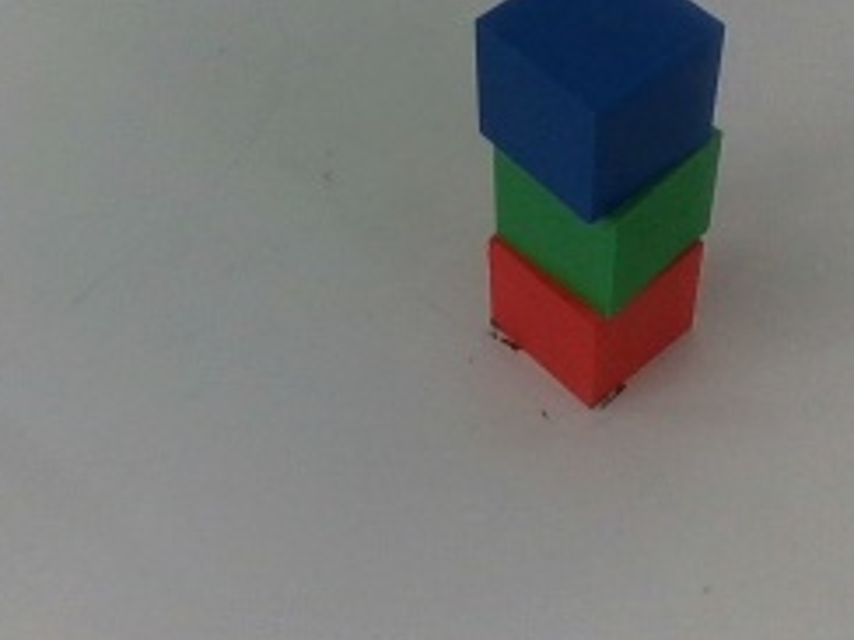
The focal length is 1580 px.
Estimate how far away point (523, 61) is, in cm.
43.3
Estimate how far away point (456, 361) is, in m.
0.547
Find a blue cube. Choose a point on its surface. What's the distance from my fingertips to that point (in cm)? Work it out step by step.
Where the fingertips would meet: pixel (428, 572), depth: about 11.9 cm
Blue cube: pixel (600, 47), depth: about 42.8 cm
Forward = object depth - fingertip depth = 42.8 - 11.9 = 30.9 cm
Right of the fingertips: about 6.4 cm
Down from the fingertips: about -5.9 cm
Total distance = sqrt(forward^2 + right^2 + down^2) = sqrt(30.9^2 + 6.4^2 + (-5.9)^2) = 32.1 cm
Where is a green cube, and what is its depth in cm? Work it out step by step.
Pixel: (607, 253)
Edge pixels: (502, 237), (708, 217)
Span in the image = sqrt((708 - 502)^2 + (237 - 217)^2) = 207 px
Physical span: about 6.4 cm
Depth = focal length * physical span / span in the image = 1580 * 6.4 / 207 = 48.9 cm
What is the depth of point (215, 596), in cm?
50.5
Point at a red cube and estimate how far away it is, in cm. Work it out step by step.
Pixel: (593, 347)
Edge pixels: (493, 320), (689, 324)
Span in the image = sqrt((689 - 493)^2 + (324 - 320)^2) = 196 px
Physical span: about 6.6 cm
Depth = focal length * physical span / span in the image = 1580 * 6.6 / 196 = 53.2 cm
